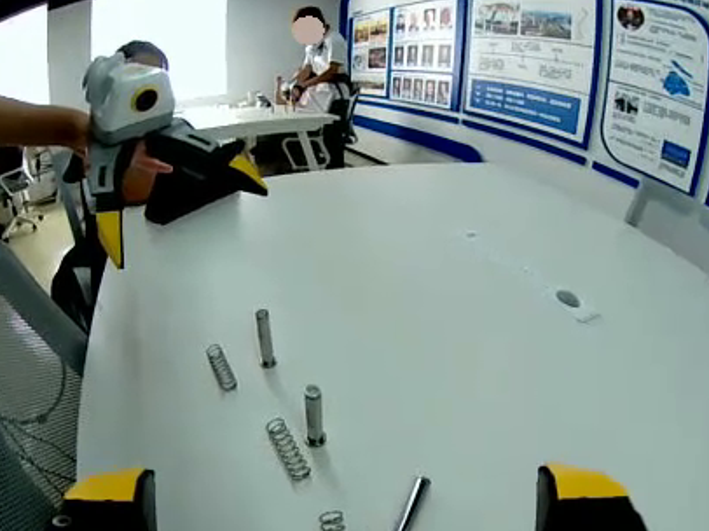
(1) Which of these is closer to the viewer: the point at (521, 329) or the point at (191, 142)? Tell me briefly.
Solution: The point at (191, 142) is nearer.
(2) I need to know which is nearer the camera, the point at (70, 301) or the point at (428, 240). Tell me briefly.
Solution: The point at (428, 240) is closer to the camera.
(3) How much farther from the camera is the point at (301, 294) than the point at (325, 332) in meters? Tell me briefly.
Solution: Around 0.060 m deeper.
(4) For the log: distance between the point at (325, 332) and the point at (301, 294) in meters? Tell me briefly.
Solution: Just about 0.078 m.
(5) Along the viewing direction, how far away is the point at (114, 252) in meters? Tell me briefly.
Solution: It's about 0.228 m away.
